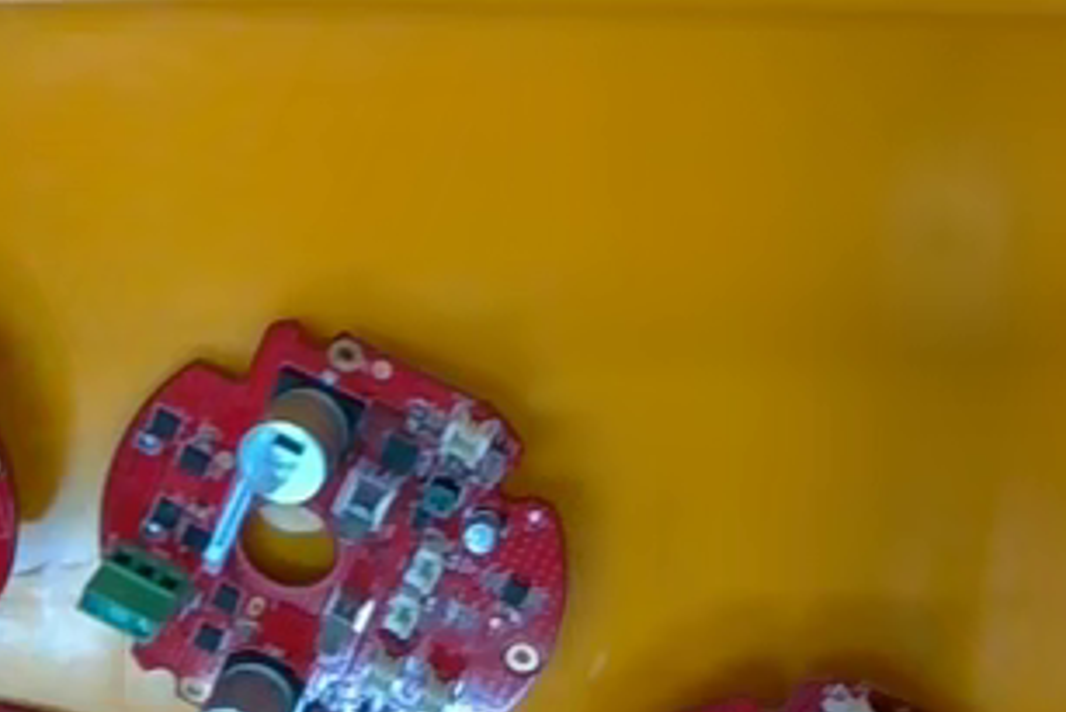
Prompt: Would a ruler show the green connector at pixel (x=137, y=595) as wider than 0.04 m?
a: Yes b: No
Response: b

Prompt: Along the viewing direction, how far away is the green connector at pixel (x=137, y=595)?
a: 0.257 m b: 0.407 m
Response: a

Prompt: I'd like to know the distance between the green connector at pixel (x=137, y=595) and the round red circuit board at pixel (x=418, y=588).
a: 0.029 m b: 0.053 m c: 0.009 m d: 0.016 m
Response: b

